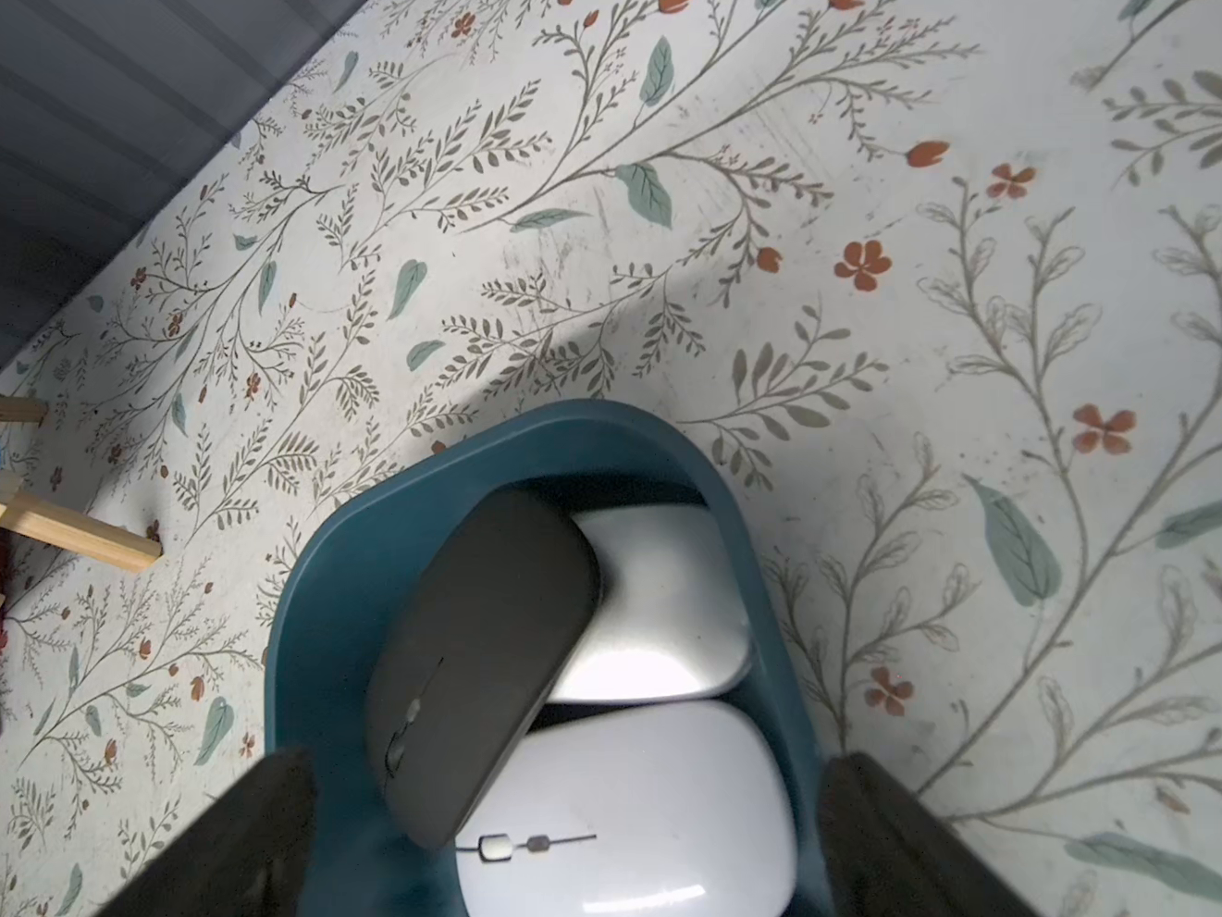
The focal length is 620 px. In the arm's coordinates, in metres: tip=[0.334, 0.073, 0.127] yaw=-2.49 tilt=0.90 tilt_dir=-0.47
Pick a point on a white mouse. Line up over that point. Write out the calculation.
White mouse: pixel (669, 639)
Spot straight below the gripper: (745, 726)
Error right in the picture ≈ -0.020 m
Error up in the picture ≈ 0.023 m
Picture right, in the arm's axes = (cos(yaw), sin(yaw)) = (cos(-2.49), sin(-2.49)) = (-0.795, -0.606)
Picture up, in the arm's axes = (-sin(yaw), cos(yaw)) = (0.606, -0.795)
Move = error right · picture right + error up · picture up = -0.020 · (-0.795, -0.606) + 0.023 · (0.606, -0.795) = (0.030, -0.006) m
Goal = tip + move = (0.334, 0.073) + (0.030, -0.006) = (0.364, 0.067) m
Length of the move = √(0.030² + (-0.006)²) = 0.031 m
Lined up already (within 0.02 m)? 0.031 ≥ 0.02, so no
